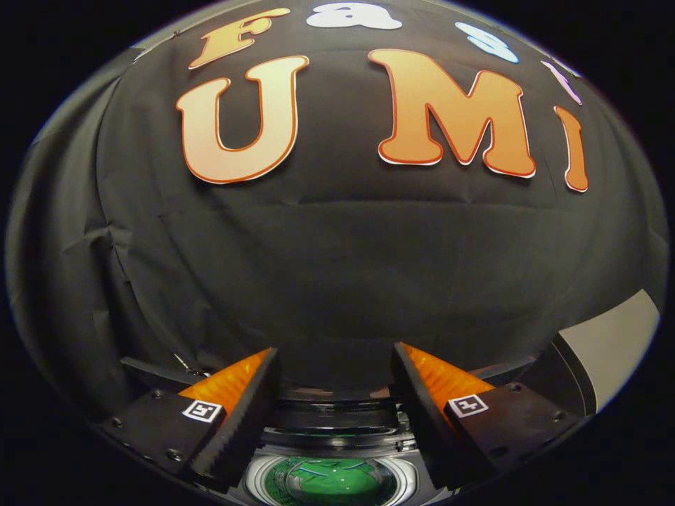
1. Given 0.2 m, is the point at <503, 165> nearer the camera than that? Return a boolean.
False
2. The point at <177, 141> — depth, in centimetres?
The camera is 35.6 cm from the point at <177, 141>.
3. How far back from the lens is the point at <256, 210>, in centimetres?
It's roughly 41.3 cm from the lens.
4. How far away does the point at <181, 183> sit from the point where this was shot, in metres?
I'd say 0.400 m.
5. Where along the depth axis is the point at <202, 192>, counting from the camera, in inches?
Depth: 16.1 in.
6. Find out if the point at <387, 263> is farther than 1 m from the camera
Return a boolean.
False
